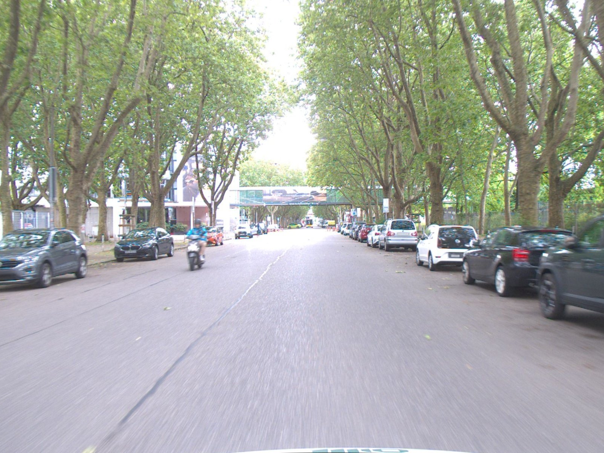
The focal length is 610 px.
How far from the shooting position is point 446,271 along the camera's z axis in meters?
18.7

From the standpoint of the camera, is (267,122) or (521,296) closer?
(521,296)

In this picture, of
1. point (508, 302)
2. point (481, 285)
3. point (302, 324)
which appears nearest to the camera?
point (302, 324)

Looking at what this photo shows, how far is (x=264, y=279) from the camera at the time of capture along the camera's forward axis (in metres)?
16.0

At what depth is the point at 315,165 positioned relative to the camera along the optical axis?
7717 centimetres

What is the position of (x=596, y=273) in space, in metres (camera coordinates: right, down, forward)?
(3.97, 0.60, 8.04)

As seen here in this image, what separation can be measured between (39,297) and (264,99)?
49.2 metres

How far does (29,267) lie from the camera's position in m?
16.0

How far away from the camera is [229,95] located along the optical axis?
52.7 meters

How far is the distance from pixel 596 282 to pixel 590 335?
0.69 metres

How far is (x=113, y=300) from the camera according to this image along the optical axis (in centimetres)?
1276

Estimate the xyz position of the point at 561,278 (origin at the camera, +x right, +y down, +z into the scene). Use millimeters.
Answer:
(4007, 757, 9248)

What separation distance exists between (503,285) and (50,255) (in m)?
11.8

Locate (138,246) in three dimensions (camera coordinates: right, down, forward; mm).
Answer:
(-7162, 837, 27158)

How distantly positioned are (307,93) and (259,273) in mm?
36455

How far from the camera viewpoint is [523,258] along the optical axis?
12.1 m

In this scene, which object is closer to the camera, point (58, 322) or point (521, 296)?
point (58, 322)

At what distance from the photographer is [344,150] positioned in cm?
7584

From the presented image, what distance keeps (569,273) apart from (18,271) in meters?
13.2

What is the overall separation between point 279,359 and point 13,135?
45.6 meters

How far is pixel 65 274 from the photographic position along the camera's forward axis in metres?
18.2

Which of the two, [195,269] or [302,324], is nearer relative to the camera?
[302,324]

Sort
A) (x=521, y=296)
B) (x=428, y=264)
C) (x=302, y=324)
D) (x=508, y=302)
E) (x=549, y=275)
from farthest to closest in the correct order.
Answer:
1. (x=428, y=264)
2. (x=521, y=296)
3. (x=508, y=302)
4. (x=549, y=275)
5. (x=302, y=324)
